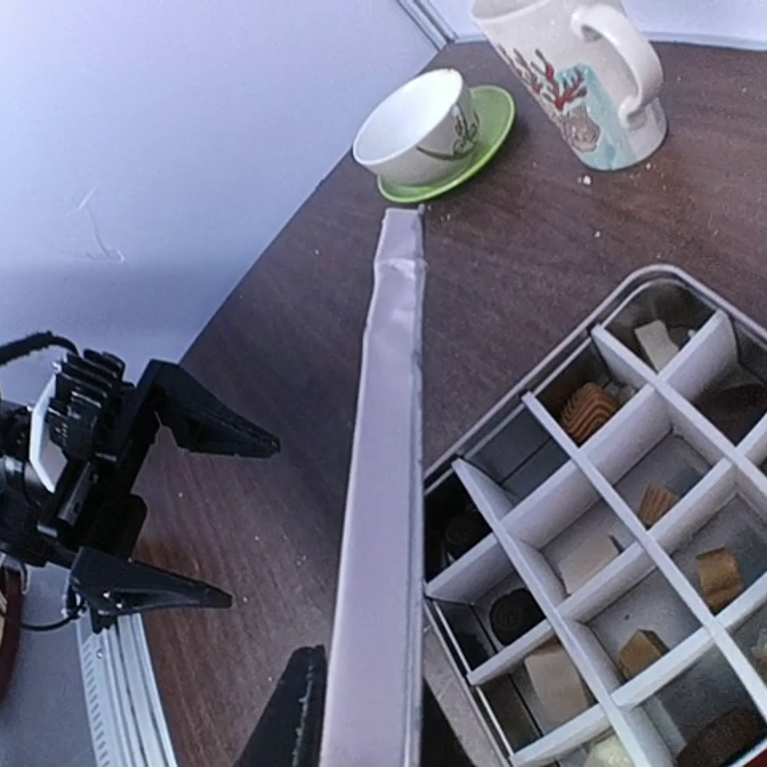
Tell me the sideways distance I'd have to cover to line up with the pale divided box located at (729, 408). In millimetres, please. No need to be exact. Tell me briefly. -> Just about 176 millimetres right.
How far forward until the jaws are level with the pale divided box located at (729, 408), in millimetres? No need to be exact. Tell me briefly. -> About 123 millimetres.
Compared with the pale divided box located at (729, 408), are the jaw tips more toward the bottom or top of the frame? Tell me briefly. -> The jaw tips are closer to the bottom edge than the pale divided box located at (729, 408).
